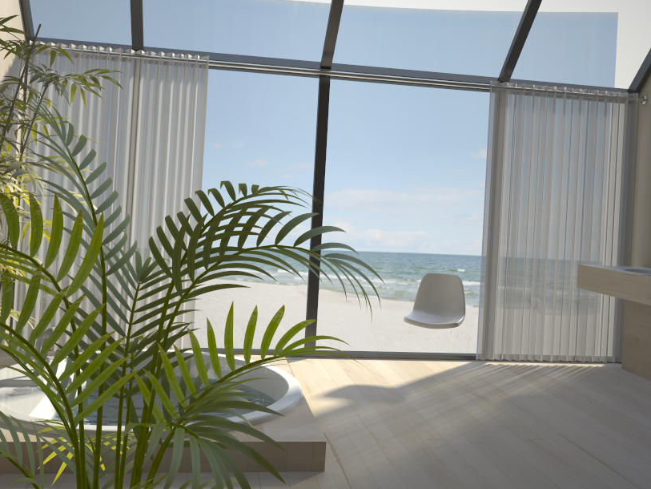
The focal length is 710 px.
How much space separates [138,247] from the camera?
191 inches

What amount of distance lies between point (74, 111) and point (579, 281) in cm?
382

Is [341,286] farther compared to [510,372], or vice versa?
[341,286]

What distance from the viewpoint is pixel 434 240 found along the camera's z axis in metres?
15.5

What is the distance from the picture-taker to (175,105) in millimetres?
4849

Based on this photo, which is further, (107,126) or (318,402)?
(107,126)

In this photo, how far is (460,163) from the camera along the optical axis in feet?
50.5

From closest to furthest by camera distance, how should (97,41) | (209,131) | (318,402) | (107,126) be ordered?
(318,402) → (107,126) → (97,41) → (209,131)

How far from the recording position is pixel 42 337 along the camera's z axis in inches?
145

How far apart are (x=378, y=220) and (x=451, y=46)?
414cm

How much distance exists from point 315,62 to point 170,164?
129 cm

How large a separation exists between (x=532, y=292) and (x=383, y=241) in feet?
33.5

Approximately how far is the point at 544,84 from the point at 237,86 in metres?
10.6

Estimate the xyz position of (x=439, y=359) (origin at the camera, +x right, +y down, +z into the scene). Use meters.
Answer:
(0.85, 0.86, 5.38)

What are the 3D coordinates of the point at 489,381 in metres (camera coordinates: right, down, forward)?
(1.10, 0.91, 4.81)

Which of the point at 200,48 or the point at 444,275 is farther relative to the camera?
the point at 200,48

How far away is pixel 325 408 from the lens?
3.96 m

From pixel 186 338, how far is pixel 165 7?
11297mm

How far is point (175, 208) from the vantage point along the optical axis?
4932mm

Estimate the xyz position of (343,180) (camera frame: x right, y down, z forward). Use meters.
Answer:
(0.39, -1.40, 15.50)

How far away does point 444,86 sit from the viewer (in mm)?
5271

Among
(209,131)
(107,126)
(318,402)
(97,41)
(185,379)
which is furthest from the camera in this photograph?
(209,131)

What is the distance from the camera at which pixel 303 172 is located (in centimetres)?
1544
